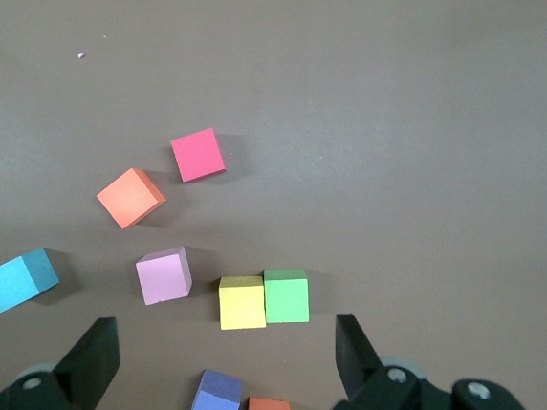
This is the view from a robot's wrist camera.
Operator: For the longest reach from an image edge to the orange block at (131, 198), should the arm enter from the right or left edge? Answer in JSON.
Robot: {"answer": "right"}
Operator: After a quarter turn clockwise of the image, which of the green cube at (286, 285) or the orange block at (131, 198) lies closer to the right edge? Answer in JSON.
Robot: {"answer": "the orange block"}
Operator: If you pull the orange block at (131, 198) toward the centre of the photo, on which side of it are you, left or right? Answer in JSON.
Robot: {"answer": "right"}
